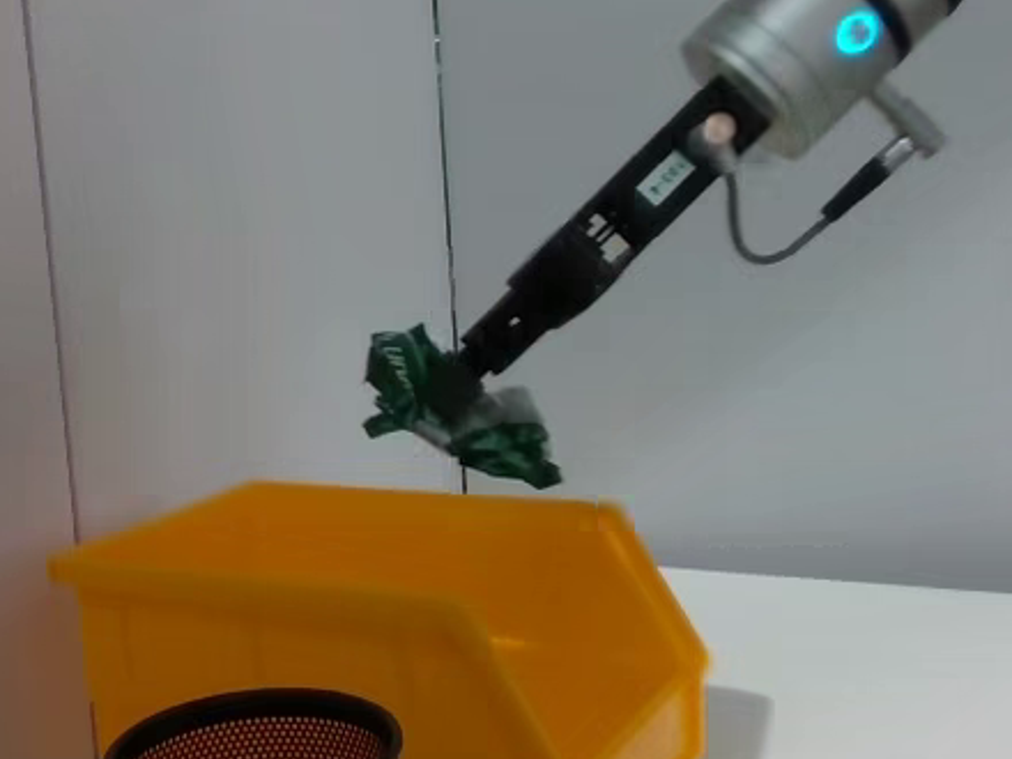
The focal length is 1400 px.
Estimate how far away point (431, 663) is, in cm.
45.8
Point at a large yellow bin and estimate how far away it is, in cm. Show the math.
Position in the image: (527, 645)
Edges: (88, 675), (699, 712)
Span in pixels = sqrt((699 - 88)^2 + (712 - 675)^2) = 612 px
Physical span ≈ 23.3 cm
Depth = focal length * physical span / span in pixels = 1400 * 23.3 / 612 = 53.3 cm
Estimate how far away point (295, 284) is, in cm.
78.4
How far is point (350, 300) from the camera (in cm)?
83.6
